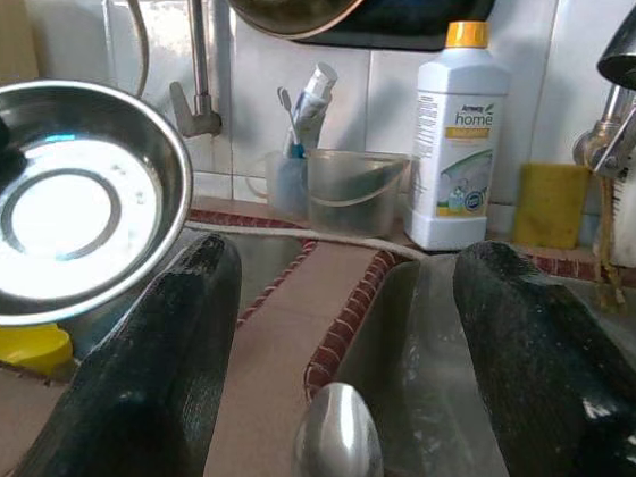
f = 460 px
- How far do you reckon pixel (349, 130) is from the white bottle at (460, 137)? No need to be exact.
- ~7 inches
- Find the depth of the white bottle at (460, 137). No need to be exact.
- Close to 18 inches.
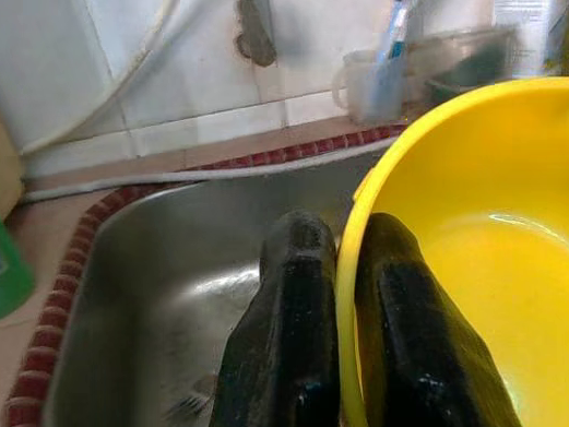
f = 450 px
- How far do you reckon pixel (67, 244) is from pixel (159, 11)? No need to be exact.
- ~10 inches
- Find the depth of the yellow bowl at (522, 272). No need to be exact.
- Close to 5 inches.
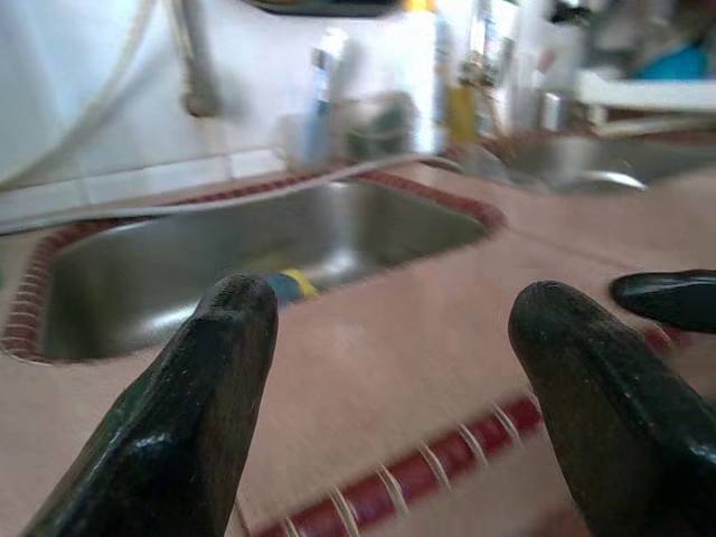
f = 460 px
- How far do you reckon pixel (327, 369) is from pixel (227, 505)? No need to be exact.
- ~6 inches
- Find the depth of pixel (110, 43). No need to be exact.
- Close to 21 inches.
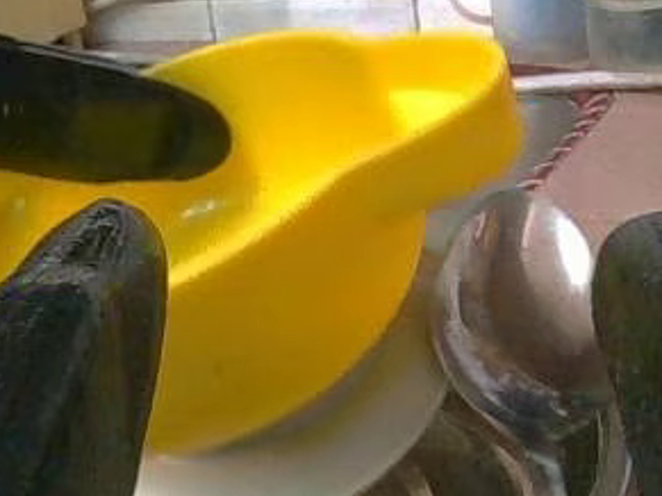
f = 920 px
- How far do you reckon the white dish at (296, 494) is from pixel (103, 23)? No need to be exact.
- ~28 inches
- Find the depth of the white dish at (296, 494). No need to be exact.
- Close to 7 inches.
